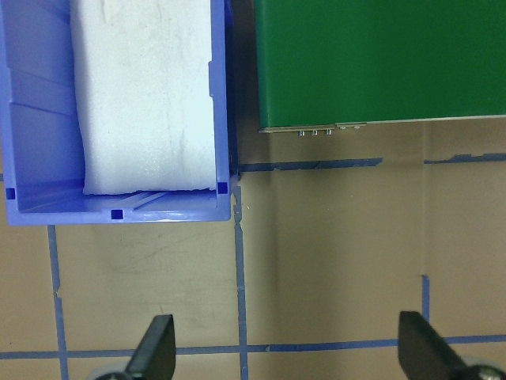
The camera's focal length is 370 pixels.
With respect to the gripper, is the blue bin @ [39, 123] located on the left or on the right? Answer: left
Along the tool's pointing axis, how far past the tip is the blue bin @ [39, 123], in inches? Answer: 8.3 inches
